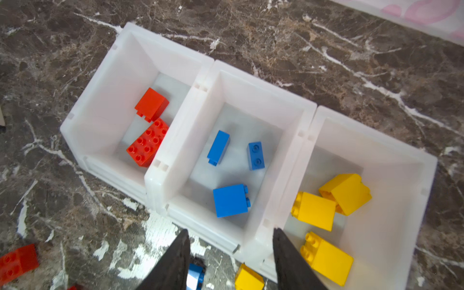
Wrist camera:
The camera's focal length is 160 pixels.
Operator: For the fingertips to meet the small yellow lego at (329,261), what sideways, vertical and forward/back shift is required in cm?
Robot: My fingers reach the small yellow lego at (329,261) once I move 11.3 cm to the right, 10.5 cm down and 4.7 cm forward.
Operator: Are my fingertips within 6 cm of the yellow brick at (313,209)? True or false?
Robot: False
Operator: Give the horizontal offset in the image from the fingertips to the blue lego at (232,203). (in cm)
Robot: The side-to-side move that centers the gripper on the blue lego at (232,203) is 0.5 cm to the right.
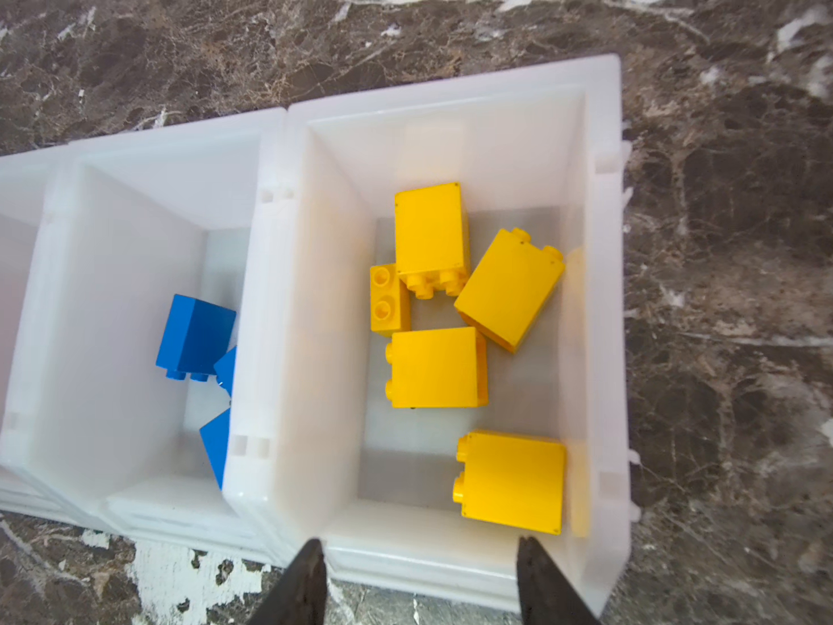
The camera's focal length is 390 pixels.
Operator: For the fingertips to meet the bigger yellow lego at (431,219), what sideways, vertical and forward/back shift is required in cm?
Robot: My fingers reach the bigger yellow lego at (431,219) once I move 0.8 cm to the right, 5.5 cm up and 12.1 cm forward.
Operator: Are my fingertips within 9 cm of the blue lego at (200,323)? True or false?
Robot: False
Operator: Give the horizontal offset in the image from the fingertips to the small yellow lego at (507,489). (in cm)
Robot: The side-to-side move that centers the gripper on the small yellow lego at (507,489) is 3.7 cm to the right.
